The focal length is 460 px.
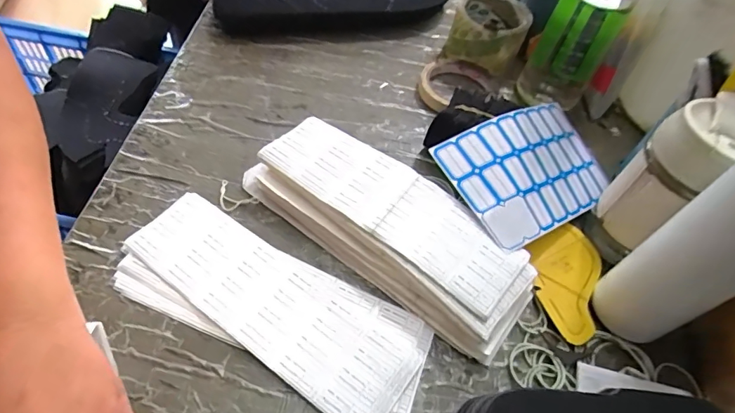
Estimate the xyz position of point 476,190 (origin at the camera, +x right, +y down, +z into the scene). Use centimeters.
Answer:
(9.8, -1.4, 42.9)

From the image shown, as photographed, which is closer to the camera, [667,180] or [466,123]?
[667,180]

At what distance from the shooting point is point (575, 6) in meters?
0.540

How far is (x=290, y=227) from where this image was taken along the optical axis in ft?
1.449

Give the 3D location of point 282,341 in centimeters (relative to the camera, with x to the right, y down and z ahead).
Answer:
(-6.9, 10.9, 36.7)

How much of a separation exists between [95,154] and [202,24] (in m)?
0.220

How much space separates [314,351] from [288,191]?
156 millimetres

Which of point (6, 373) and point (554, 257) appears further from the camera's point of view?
point (554, 257)

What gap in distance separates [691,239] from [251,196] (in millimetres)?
362

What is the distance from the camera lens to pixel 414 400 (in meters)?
0.361

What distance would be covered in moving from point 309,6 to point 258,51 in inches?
3.61

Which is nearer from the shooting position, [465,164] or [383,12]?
[465,164]

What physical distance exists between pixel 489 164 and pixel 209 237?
0.878ft

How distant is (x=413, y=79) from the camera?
1.948ft

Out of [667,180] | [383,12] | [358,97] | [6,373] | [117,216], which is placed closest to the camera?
[6,373]

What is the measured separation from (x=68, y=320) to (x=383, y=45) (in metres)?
0.510

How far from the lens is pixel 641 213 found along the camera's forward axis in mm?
409

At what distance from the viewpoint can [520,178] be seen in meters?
0.445

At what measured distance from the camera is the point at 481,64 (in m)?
0.606

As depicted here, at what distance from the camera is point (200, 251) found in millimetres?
402

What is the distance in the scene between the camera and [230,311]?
374 millimetres

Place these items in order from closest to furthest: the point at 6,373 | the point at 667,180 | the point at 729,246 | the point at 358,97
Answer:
the point at 6,373
the point at 729,246
the point at 667,180
the point at 358,97

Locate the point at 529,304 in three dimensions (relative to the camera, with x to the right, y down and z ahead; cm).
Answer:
(14.3, 8.8, 42.4)
